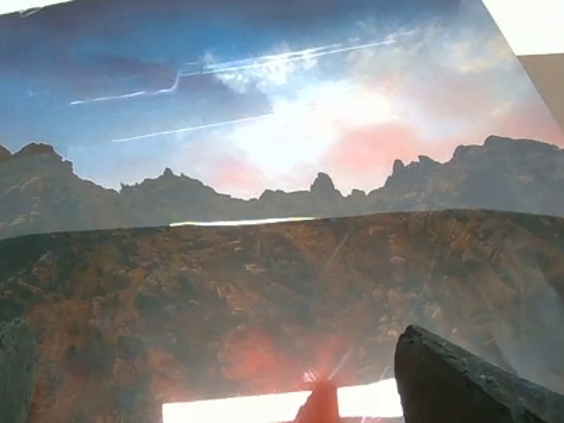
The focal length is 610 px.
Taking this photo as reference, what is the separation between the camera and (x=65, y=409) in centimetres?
15.7

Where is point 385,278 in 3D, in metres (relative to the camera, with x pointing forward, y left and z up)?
(0.194, -0.032, -0.021)

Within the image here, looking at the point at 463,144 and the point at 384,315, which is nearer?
the point at 384,315

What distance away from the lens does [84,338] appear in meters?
0.17

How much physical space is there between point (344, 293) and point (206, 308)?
4.3 centimetres

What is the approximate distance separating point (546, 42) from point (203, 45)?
135mm

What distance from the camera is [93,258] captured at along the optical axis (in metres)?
0.18

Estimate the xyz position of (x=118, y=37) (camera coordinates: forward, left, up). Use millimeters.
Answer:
(214, 58, 61)

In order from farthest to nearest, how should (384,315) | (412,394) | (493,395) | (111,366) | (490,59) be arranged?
(490,59) → (384,315) → (111,366) → (412,394) → (493,395)

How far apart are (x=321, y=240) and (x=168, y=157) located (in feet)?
0.18

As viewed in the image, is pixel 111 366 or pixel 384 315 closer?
pixel 111 366

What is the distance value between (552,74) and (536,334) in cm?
10.6

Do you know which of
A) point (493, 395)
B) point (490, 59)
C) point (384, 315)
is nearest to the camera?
point (493, 395)

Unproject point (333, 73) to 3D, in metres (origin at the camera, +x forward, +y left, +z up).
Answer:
(0.225, -0.018, 0.049)

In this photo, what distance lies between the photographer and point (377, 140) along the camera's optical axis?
216 millimetres

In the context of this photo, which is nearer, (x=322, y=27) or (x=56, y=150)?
(x=56, y=150)

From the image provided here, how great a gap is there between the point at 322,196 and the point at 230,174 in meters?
0.03

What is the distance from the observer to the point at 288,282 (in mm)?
187

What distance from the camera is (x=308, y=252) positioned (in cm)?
19.2

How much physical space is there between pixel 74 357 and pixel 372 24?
16.3 cm

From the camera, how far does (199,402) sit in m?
0.17

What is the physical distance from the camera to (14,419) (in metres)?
0.13

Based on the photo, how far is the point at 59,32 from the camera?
0.21 meters
